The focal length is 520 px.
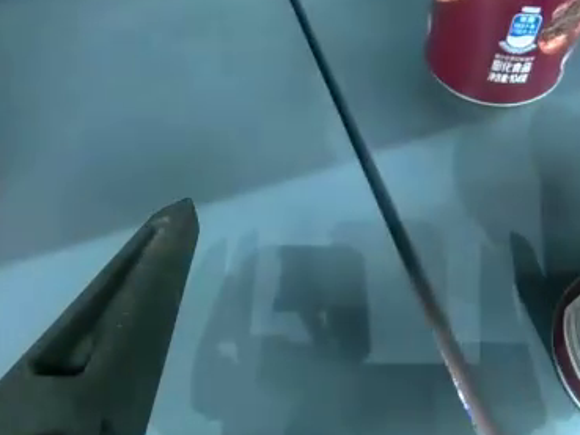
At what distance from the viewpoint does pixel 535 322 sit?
176 millimetres

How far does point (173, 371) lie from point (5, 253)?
87 mm

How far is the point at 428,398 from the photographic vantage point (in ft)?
0.55

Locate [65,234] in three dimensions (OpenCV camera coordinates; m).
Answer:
(-0.088, 0.007, 0.220)

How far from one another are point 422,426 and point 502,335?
44 millimetres

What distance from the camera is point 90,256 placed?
0.21m

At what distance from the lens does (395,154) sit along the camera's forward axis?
0.22m

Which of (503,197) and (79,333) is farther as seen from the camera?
(503,197)

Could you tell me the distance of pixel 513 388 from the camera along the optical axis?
0.17 metres

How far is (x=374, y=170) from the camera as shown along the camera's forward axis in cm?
21.9

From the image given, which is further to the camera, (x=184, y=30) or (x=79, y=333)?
(x=184, y=30)

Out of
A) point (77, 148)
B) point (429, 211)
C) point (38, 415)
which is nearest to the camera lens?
point (38, 415)

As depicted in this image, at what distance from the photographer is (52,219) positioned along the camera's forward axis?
0.736 ft

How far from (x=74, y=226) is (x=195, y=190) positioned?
4.9cm

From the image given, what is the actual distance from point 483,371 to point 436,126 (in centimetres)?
11.0

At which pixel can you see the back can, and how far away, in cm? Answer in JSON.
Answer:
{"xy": [503, 30], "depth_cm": 19.5}

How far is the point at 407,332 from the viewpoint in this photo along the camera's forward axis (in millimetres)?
182

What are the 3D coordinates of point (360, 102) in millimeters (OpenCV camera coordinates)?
(34, -53, 238)
